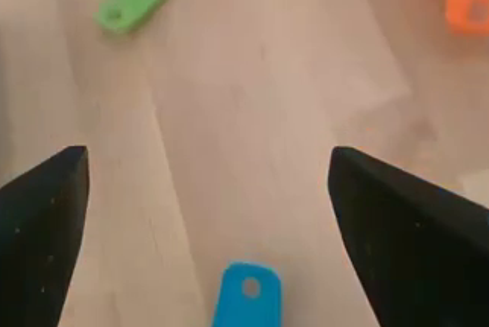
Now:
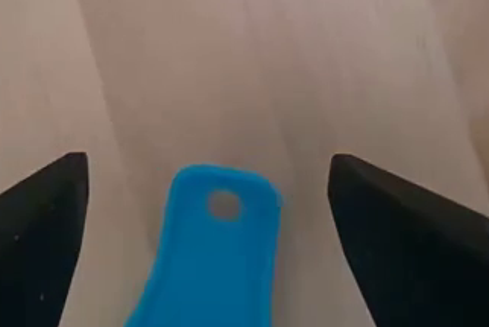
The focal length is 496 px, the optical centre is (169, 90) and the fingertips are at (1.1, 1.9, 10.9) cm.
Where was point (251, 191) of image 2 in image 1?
[265, 277]
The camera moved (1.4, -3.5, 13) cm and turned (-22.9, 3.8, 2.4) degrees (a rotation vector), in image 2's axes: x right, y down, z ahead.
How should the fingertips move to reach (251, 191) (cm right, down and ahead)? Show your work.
Match in image 1: (265, 277)
Lens distortion: small
With the camera's turn undone = (265, 277) rotated by (22.9, -3.8, -2.4) degrees = (229, 67)
Parallax in y = 67 - 191 = -124 px
Pixels from centre = 67 - 90 = -23 px
Depth = (focal length * move down - pixels from centre * move ahead) / parallax = (496 * (-3.5) - (-23) * 13) / (-124) = (-1736 - (-299)) / (-124) = -1437 / (-124) = 11.6 cm
Right of the camera = (x - centre x) * depth / focal length = (251 - 169) * 11.6 / 496 = 1.9 cm
Down from the camera = (y - centre y) * depth / focal length = (191 - 90) * 11.6 / 496 = 2.4 cm
From the fingertips = (right, down, depth) - fingertips = (1.9, 2.4, 11.6) - (1.1, 1.9, 10.9) = (0.8, 0.5, 0.7) cm
If I closed now, would that point be between the fingertips? yes
